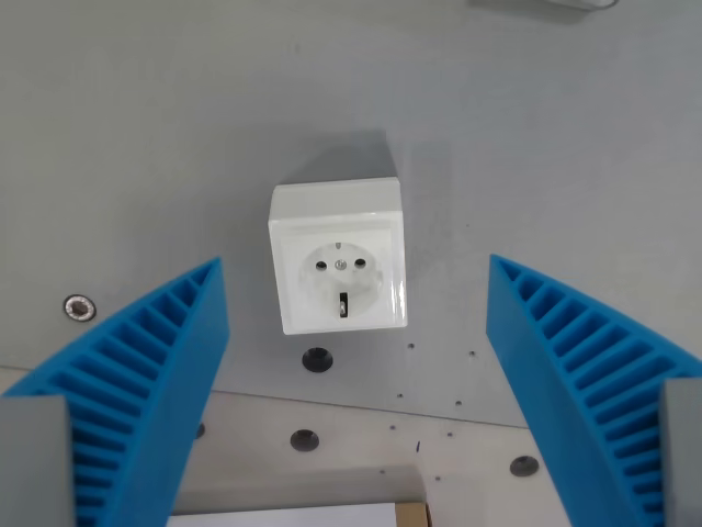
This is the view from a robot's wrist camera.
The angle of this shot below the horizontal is 63 degrees.
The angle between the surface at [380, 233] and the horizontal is 1 degree.
